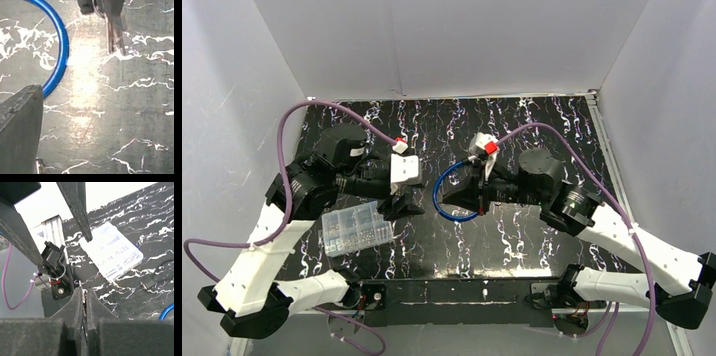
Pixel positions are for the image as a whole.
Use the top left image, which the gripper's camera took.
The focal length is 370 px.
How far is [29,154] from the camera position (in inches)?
5.19

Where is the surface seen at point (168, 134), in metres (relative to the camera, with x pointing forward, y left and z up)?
(0.473, -0.105, -0.060)

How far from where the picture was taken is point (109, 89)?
0.491 metres

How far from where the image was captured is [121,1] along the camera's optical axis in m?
0.166

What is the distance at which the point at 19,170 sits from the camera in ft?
0.392

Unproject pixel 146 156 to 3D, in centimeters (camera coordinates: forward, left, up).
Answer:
(47.5, -7.6, -8.7)

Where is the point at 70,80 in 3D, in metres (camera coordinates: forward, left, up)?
(0.502, 0.021, 0.009)

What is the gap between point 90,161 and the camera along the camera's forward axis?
0.486 metres

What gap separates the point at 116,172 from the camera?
0.479 metres

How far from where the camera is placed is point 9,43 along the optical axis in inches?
20.51

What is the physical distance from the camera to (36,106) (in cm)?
14.4

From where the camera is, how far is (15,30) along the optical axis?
52.2 centimetres

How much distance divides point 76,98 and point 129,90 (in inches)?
2.79

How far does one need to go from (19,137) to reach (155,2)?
415mm

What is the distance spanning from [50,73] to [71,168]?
127mm

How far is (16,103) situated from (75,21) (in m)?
0.398

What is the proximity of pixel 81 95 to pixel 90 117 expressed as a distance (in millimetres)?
32
